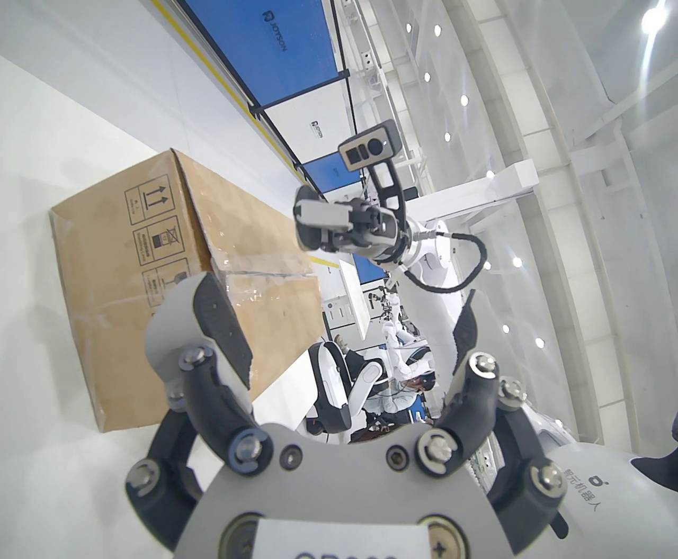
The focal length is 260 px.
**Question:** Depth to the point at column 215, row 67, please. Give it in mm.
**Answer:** 2112 mm

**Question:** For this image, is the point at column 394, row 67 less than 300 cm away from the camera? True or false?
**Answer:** false

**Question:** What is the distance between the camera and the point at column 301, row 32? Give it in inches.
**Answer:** 80.4 in

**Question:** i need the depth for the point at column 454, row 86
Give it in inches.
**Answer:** 197.8 in

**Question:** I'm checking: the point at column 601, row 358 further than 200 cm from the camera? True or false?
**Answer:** true

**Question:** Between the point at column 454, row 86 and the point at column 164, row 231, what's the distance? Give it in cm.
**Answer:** 666.2 cm

